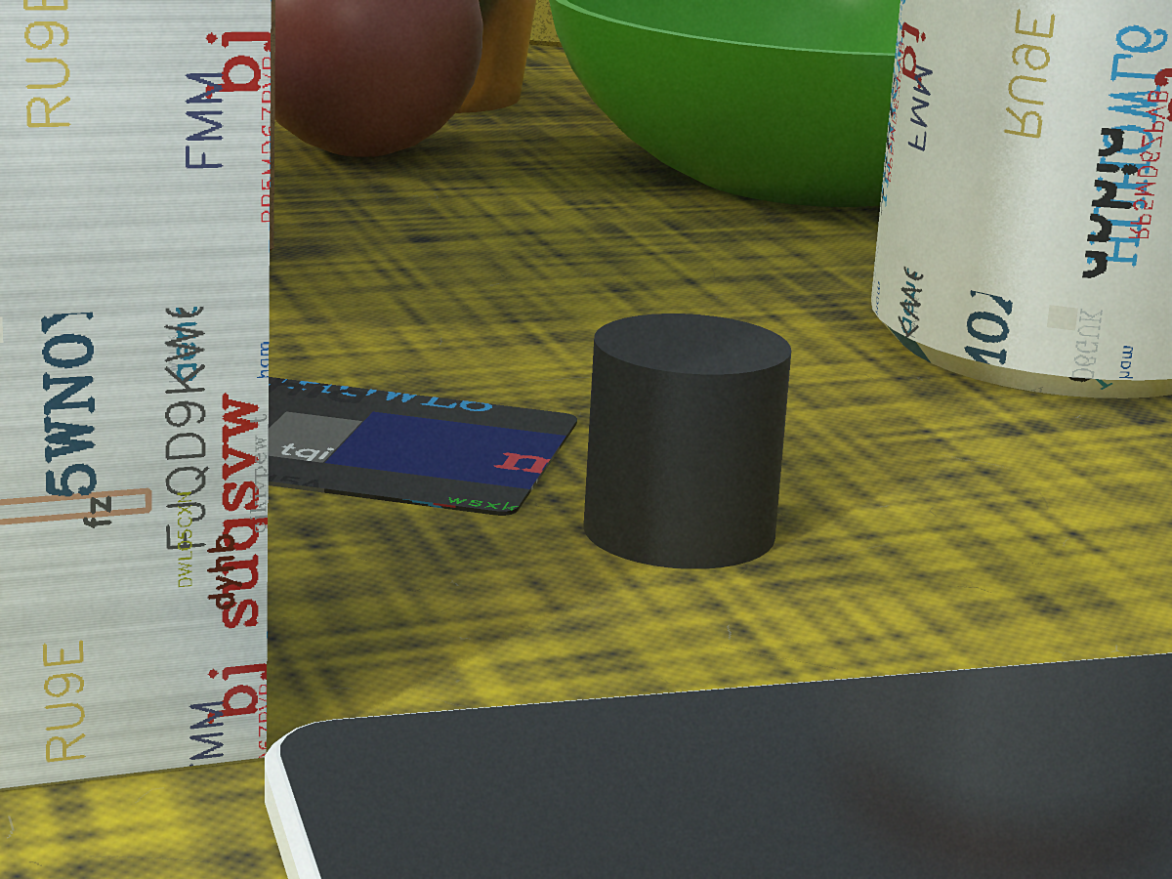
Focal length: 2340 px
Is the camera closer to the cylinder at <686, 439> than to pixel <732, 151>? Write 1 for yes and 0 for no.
1
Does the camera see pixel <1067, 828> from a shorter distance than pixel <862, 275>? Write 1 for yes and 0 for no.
1
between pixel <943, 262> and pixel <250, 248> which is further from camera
pixel <943, 262>
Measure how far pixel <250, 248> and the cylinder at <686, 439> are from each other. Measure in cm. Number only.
10.8
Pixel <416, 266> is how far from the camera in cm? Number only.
54.9
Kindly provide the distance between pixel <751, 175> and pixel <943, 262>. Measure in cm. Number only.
13.0
